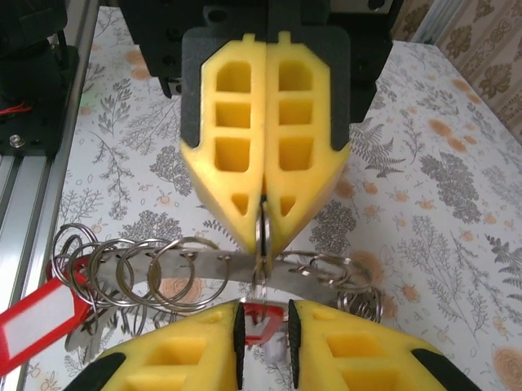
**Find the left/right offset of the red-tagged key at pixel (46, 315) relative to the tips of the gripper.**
left by 0.077 m

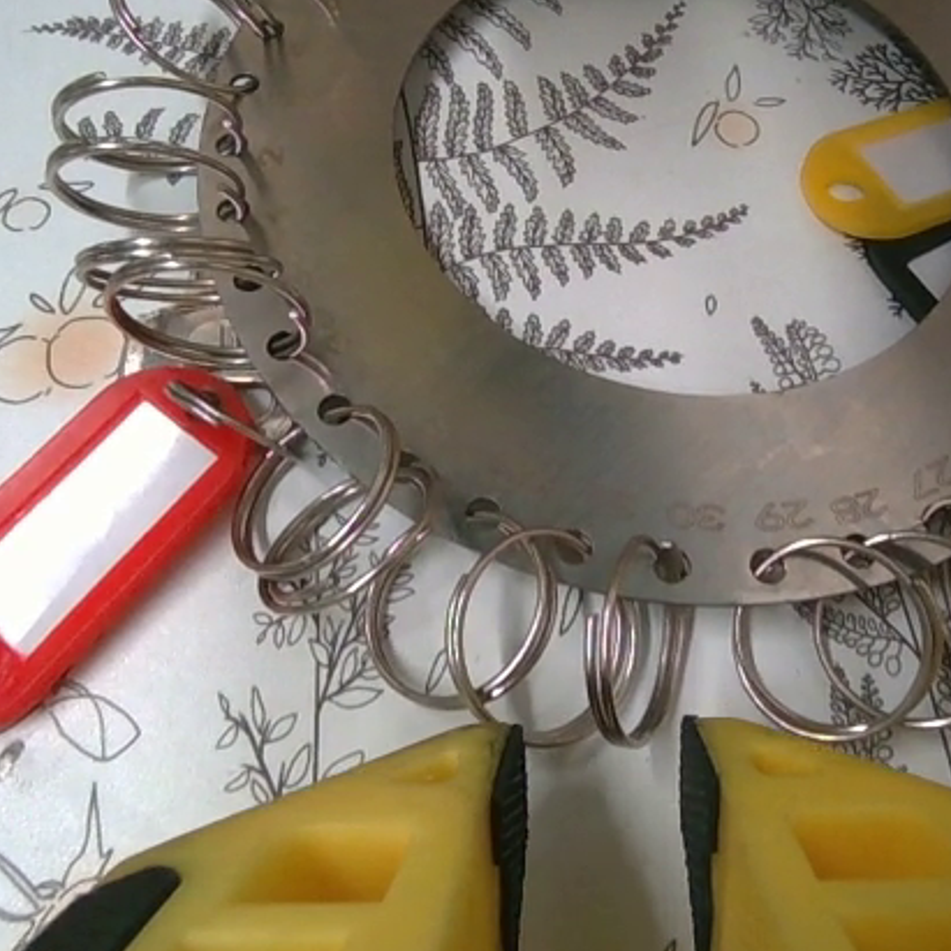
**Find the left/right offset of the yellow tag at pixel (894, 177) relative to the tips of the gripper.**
right by 0.046 m

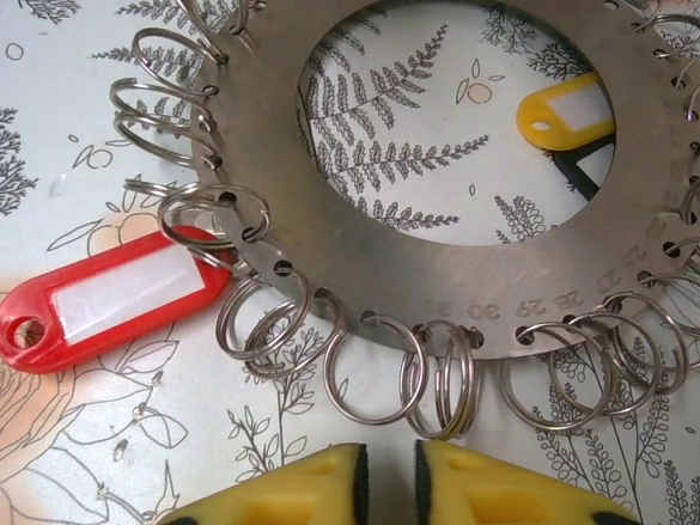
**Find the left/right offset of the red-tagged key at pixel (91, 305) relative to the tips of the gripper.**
left by 0.066 m

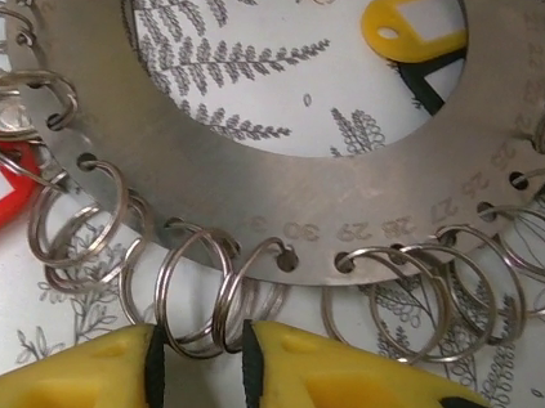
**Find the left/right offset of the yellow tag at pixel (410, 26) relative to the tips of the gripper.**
right by 0.054 m

